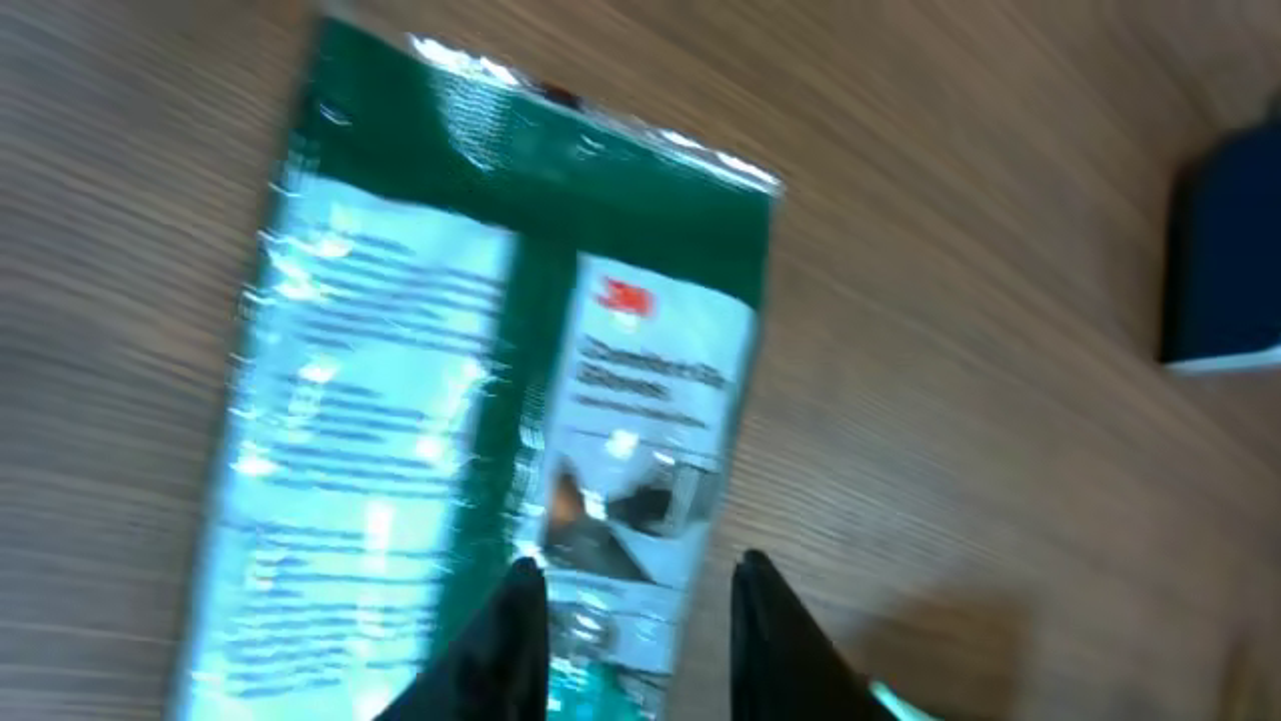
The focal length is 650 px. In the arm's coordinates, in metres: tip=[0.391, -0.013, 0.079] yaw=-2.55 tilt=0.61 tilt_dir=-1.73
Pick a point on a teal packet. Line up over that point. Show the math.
Teal packet: at (501, 309)
Spot straight below the gripper: (503, 485)
Offset right in the image ≈ 0.000 m
Offset up in the image ≈ 0.046 m
Image right, in the arm's axes = (cos(yaw), sin(yaw)) = (cos(-2.55), sin(-2.55)) = (-0.830, -0.558)
Image up, in the arm's axes = (-sin(yaw), cos(yaw)) = (0.558, -0.830)
Move = offset right * image right + offset up * image up = 0.000 * (-0.830, -0.558) + 0.046 * (0.558, -0.830) = (0.026, -0.038) m
Goal = tip + move = (0.391, -0.013) + (0.026, -0.038) = (0.417, -0.051) m
Length of the move = sqrt(0.026^2 + (-0.038)^2) = 0.046 m
Lined up before the move (within 0.02 m)? 0.046 >= 0.02, so no
